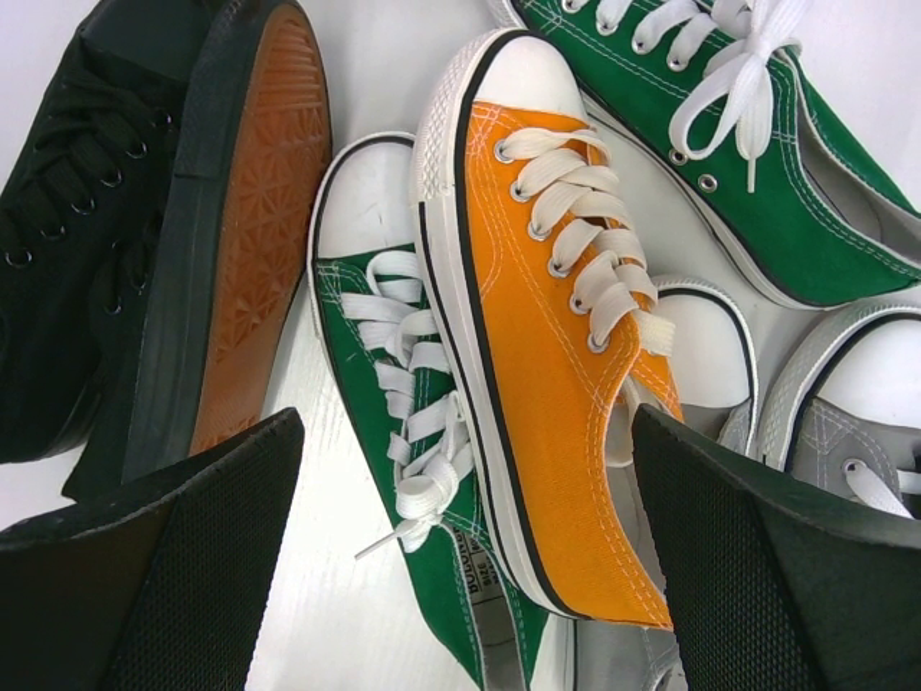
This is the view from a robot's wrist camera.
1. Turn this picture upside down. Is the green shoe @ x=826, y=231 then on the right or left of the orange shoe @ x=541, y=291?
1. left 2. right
1.
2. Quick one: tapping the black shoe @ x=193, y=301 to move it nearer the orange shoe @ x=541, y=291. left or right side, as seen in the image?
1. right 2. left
2.
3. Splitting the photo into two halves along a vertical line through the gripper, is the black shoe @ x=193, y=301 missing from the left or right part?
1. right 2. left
1.
